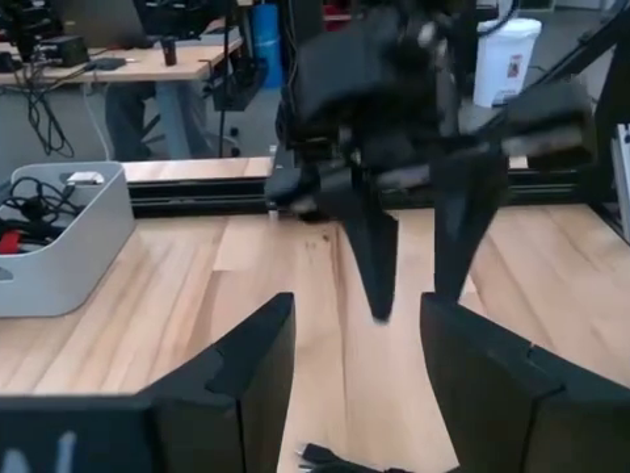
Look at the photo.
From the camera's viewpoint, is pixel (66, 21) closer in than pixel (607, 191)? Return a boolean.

false

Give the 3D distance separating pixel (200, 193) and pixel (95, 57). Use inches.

63.8 inches

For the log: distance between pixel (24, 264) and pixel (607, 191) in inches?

25.8 inches

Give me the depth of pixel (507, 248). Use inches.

18.9 inches

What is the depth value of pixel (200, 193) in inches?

23.4 inches

